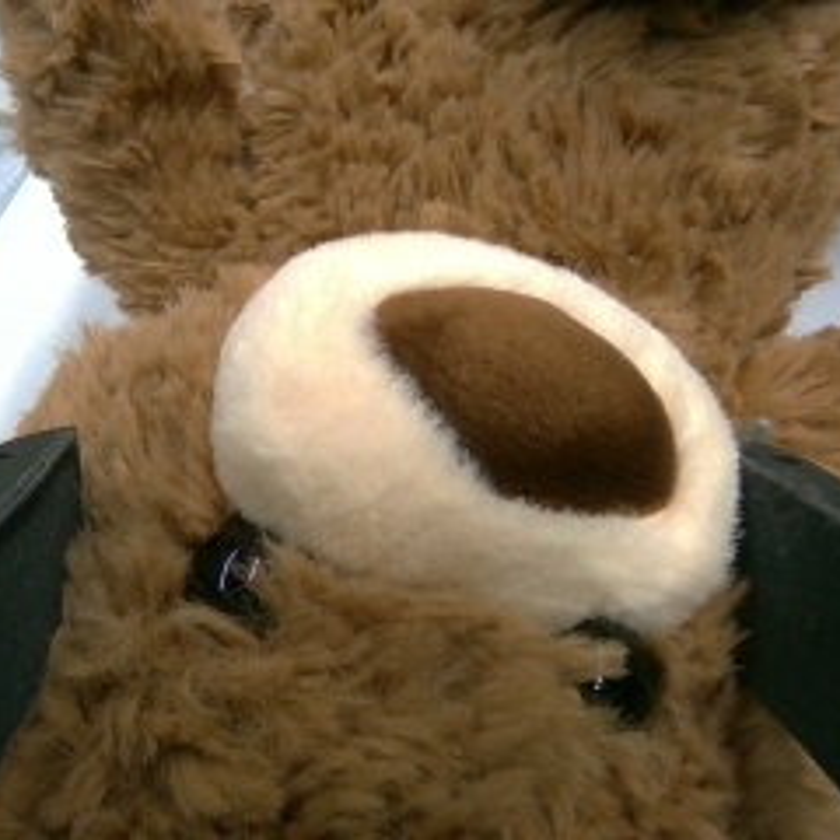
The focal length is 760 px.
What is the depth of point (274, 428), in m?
0.083
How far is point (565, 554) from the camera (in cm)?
8.0
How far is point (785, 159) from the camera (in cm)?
13.9
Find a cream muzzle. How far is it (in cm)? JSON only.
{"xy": [323, 428], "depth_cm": 8.2}
